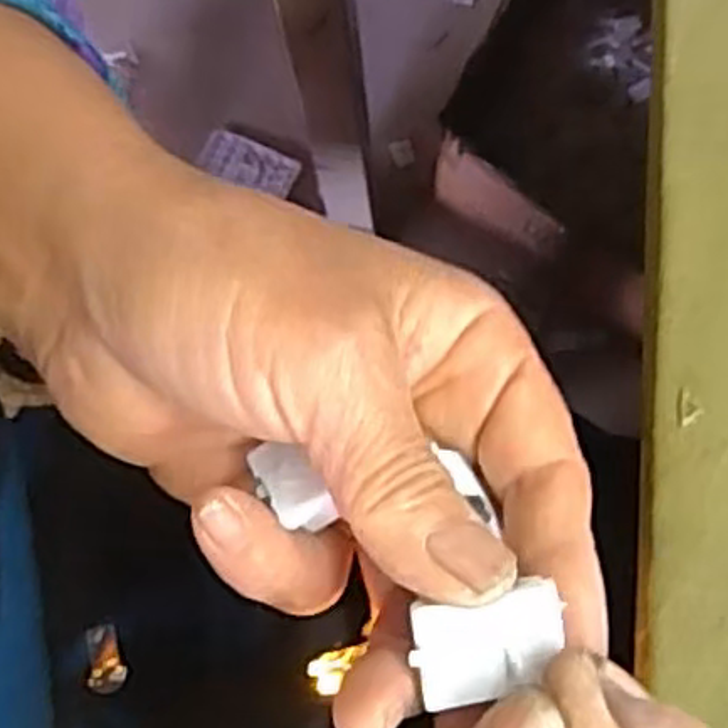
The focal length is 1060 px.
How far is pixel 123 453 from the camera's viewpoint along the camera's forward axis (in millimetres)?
235

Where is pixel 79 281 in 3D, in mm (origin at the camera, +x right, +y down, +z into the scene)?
(-54, -16, 214)

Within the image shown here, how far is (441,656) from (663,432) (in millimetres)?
85

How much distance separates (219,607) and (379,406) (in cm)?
13.7

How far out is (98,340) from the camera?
0.214 meters

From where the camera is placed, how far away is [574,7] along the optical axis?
3.228 feet

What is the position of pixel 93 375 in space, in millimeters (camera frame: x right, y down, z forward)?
(-52, 2, 219)

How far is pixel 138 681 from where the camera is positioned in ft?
0.976

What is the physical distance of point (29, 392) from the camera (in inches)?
12.49

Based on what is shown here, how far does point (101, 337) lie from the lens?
21.3 cm

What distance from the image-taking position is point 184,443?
0.753ft

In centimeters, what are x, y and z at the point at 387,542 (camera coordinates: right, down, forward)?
(0.5, 3.3, 19.5)

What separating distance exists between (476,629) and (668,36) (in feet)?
0.537

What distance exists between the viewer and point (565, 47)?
38.88 inches

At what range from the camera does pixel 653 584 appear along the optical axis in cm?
23.6

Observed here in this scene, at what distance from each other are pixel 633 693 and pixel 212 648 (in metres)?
0.152
